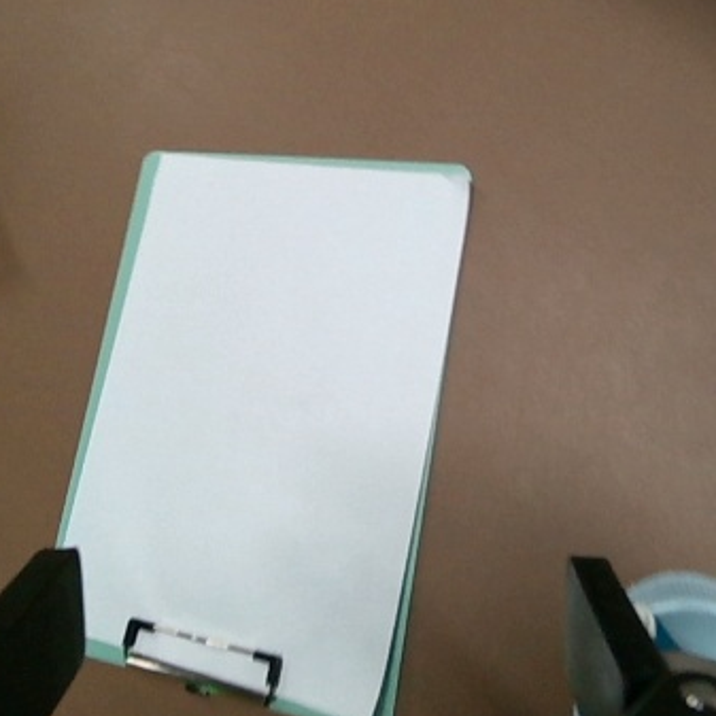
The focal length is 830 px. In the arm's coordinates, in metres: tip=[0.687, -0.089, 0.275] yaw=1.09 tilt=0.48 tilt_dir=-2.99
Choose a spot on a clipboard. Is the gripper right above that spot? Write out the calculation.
Clipboard: at (245, 500)
Where the gripper would land: (521, 527)
Gap right in the picture: about -0.154 m
Gap up in the picture: about 0.016 m
Picture right, in the arm's axes = (cos(yaw), sin(yaw)) = (cos(1.09), sin(1.09)) = (0.462, 0.887)
Picture up, in the arm's axes = (-sin(yaw), cos(yaw)) = (-0.887, 0.462)
Move = gap right * picture right + gap up * picture up = -0.154 * (0.462, 0.887) + 0.016 * (-0.887, 0.462) = (-0.085, -0.129) m
New position = tip + move = (0.687, -0.089) + (-0.085, -0.129) = (0.602, -0.218) m
Length of the move = sqrt((-0.085)^2 + (-0.129)^2) = 0.154 m
Lined up (within 0.02 m)? 0.154 >= 0.02, so no
